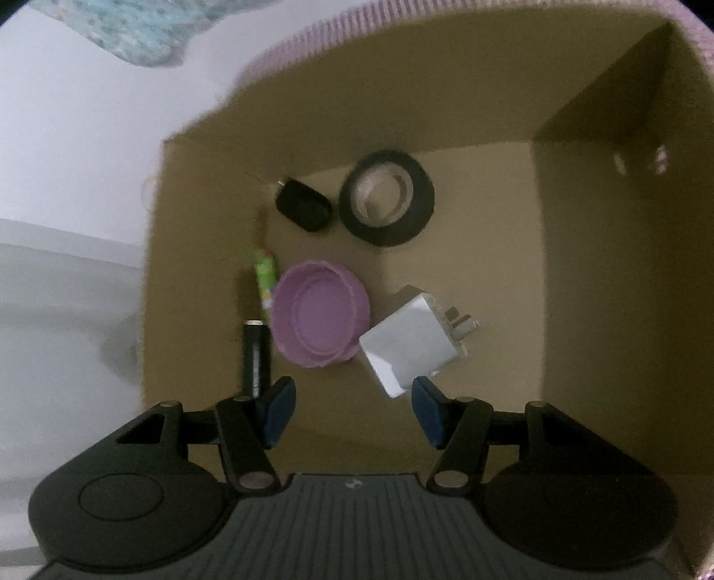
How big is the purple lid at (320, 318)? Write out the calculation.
Actual size: about 7.0 cm
Edge pixels: (320, 261), (320, 367)
Size in the image = 367 - 261 = 106 px
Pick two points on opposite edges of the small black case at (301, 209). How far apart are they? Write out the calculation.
Actual size: about 3.1 cm
Edge pixels: (293, 223), (314, 189)
Size in the image = sqrt((314 - 293)^2 + (223 - 189)^2) = 40 px
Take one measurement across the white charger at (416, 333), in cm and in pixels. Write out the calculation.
Actual size: about 4.0 cm
Edge pixels: (399, 308), (439, 369)
Size in the image = sqrt((439 - 399)^2 + (369 - 308)^2) = 73 px
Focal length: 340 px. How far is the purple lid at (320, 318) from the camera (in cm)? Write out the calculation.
Depth = focal length * actual size / size in the image = 340 * 7.0 / 106 = 22.5 cm
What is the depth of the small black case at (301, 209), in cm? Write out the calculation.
Depth = focal length * actual size / size in the image = 340 * 3.1 / 40 = 26.4 cm
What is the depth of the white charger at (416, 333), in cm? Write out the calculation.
Depth = focal length * actual size / size in the image = 340 * 4.0 / 73 = 18.6 cm
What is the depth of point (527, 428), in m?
0.074
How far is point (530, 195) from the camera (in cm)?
17.9
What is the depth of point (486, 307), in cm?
19.0
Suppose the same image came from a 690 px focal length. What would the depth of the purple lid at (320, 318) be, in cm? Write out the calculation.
Depth = focal length * actual size / size in the image = 690 * 7.0 / 106 = 45.6 cm
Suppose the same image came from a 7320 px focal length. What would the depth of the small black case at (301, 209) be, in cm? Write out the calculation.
Depth = focal length * actual size / size in the image = 7320 * 3.1 / 40 = 567.3 cm
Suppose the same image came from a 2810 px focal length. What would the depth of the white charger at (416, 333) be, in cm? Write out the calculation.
Depth = focal length * actual size / size in the image = 2810 * 4.0 / 73 = 154.0 cm
